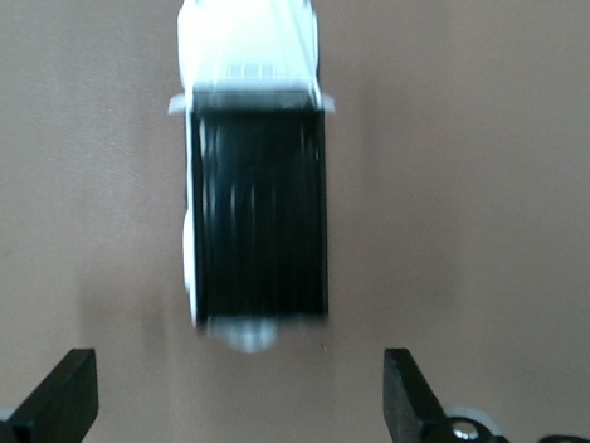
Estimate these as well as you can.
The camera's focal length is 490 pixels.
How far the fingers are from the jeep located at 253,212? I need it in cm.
Estimated at 5.9cm.

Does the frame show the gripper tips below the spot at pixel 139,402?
No.

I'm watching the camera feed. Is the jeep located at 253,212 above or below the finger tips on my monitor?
In the photo, the jeep located at 253,212 is above the finger tips.

